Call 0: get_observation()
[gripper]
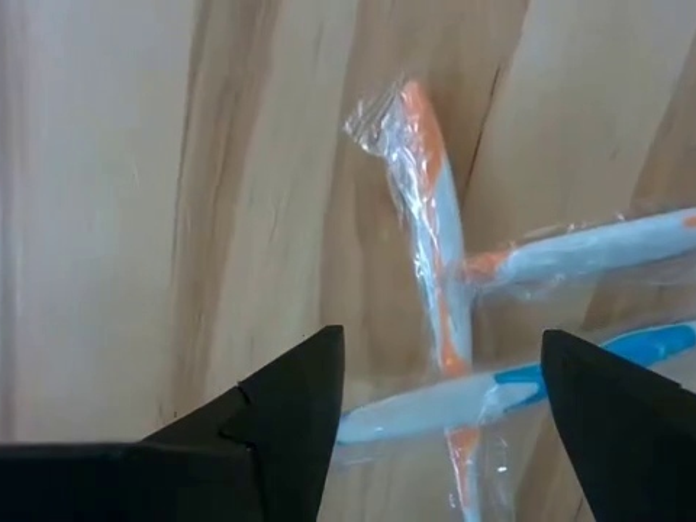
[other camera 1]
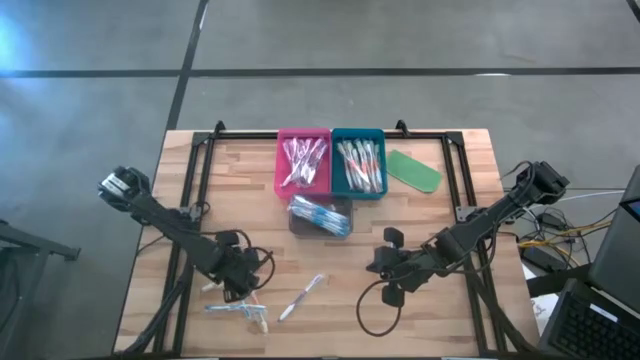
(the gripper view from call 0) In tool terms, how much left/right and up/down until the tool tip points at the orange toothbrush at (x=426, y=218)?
3 millimeters to the left; 22 millimeters up
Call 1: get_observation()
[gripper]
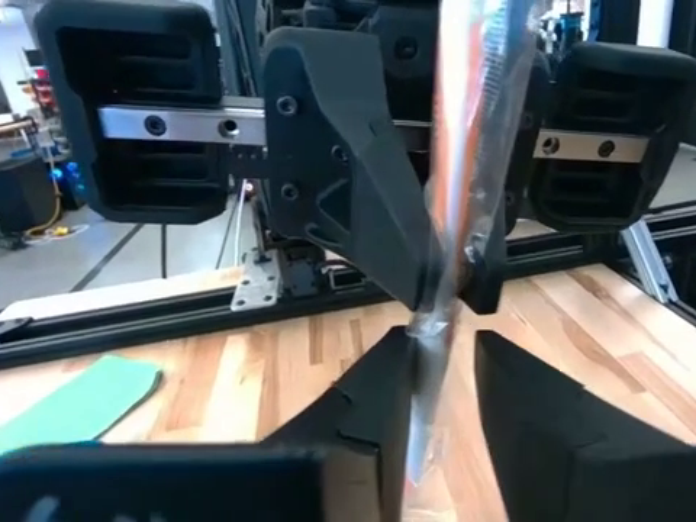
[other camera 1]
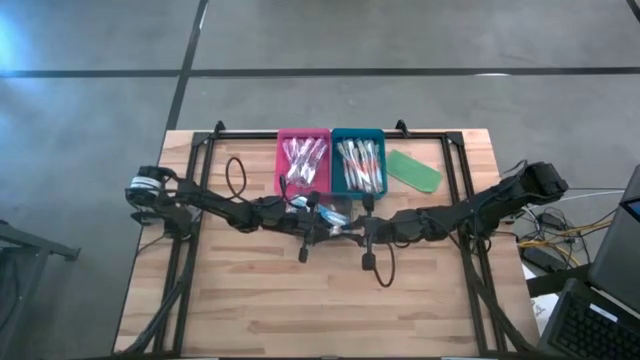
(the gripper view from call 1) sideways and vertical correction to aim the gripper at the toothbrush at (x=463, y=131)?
2 millimeters to the right; 49 millimeters up
